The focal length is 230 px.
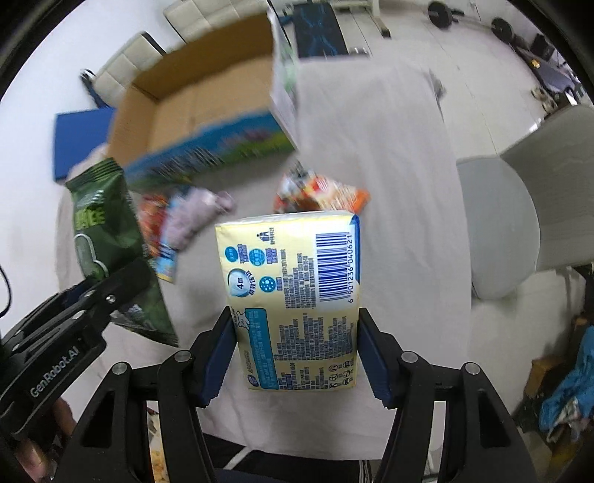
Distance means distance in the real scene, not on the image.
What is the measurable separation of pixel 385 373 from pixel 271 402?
278mm

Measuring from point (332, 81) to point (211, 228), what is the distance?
29.0 centimetres

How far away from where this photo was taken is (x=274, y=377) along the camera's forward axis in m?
0.105

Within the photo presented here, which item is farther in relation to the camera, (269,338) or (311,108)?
(311,108)

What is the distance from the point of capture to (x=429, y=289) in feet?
0.782

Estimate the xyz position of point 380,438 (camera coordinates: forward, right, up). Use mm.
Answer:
(238, 122, -270)

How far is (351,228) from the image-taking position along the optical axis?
89 mm

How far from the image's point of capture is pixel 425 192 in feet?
0.799

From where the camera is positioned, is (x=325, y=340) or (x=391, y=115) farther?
(x=391, y=115)

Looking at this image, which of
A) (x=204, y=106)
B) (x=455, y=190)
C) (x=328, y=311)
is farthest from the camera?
(x=204, y=106)

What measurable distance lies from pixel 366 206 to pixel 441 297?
14.4 centimetres

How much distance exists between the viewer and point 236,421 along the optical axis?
28.9 centimetres

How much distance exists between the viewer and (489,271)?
1.390 feet

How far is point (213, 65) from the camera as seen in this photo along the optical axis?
0.979 feet

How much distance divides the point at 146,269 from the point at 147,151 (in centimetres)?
38.0

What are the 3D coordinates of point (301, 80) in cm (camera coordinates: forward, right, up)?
(29.0, 0.8, 27.5)

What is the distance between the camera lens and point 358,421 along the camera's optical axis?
0.247m

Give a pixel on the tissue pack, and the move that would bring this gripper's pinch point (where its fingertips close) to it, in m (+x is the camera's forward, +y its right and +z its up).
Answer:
(293, 297), offset (-0.035, -0.003, 0.018)
